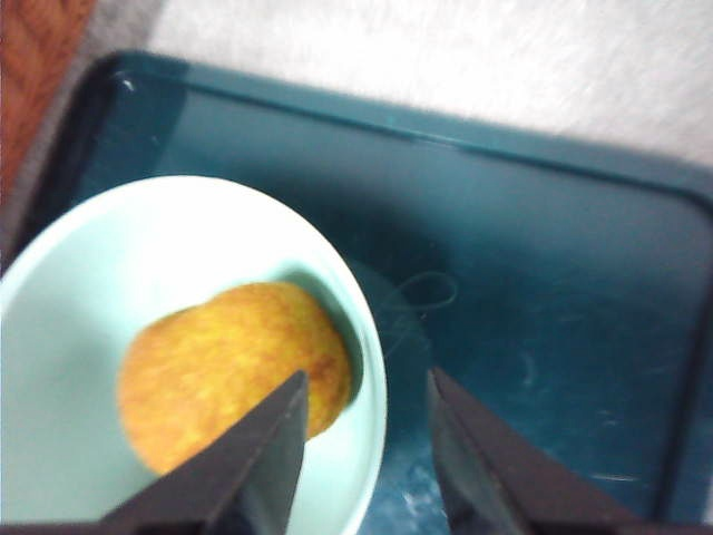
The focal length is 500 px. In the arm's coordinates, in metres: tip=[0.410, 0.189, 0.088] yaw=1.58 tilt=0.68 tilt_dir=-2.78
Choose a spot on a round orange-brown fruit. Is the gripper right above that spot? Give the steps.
Round orange-brown fruit: at (228, 373)
Going straight down, the gripper lands at: (369, 386)
Offset right in the image ≈ -0.040 m
Offset up in the image ≈ 0.003 m
Image right, in the arm's axes = (cos(yaw), sin(yaw)) = (cos(1.58), sin(1.58)) = (-0.009, 1.000)
Image up, in the arm's axes = (-sin(yaw), cos(yaw)) = (-1.000, -0.009)
Move = offset right × image right + offset up × image up = -0.040 × (-0.009, 1.000) + 0.003 × (-1.000, -0.009) = (-0.003, -0.040) m
New position = tip + move = (0.410, 0.189) + (-0.003, -0.040) = (0.407, 0.149) m
Distance to move = √((-0.003)² + (-0.040)²) = 0.040 m
Lined up (within 0.02 m)? 0.040 ≥ 0.02, so no
